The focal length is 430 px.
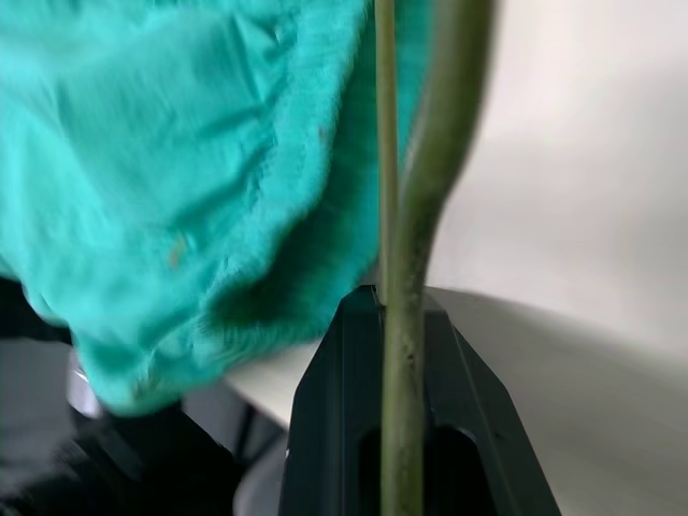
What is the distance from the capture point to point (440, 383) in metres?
0.07

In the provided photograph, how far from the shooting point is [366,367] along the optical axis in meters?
0.07

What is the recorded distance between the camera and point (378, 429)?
61 millimetres

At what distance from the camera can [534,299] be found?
0.289ft

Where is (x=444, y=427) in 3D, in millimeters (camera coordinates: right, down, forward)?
(15, 24, 60)

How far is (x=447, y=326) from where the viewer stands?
0.241 ft

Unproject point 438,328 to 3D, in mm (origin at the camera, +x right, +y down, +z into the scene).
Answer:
(17, 12, 73)

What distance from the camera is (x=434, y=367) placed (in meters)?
0.07

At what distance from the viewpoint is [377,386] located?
64 mm

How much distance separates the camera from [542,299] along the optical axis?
87 millimetres

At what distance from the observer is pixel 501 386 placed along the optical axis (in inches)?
2.72
